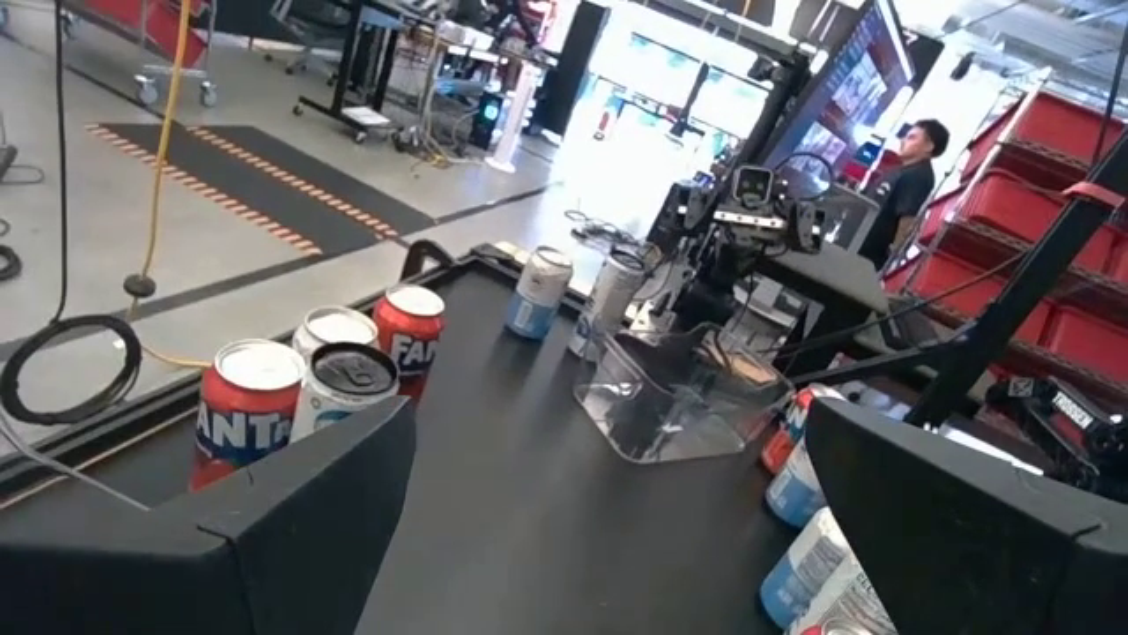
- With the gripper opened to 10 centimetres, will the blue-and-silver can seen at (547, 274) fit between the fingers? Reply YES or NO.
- YES
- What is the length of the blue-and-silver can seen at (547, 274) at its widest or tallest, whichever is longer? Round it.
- about 13 centimetres
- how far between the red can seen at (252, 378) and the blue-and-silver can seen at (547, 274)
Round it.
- about 46 centimetres
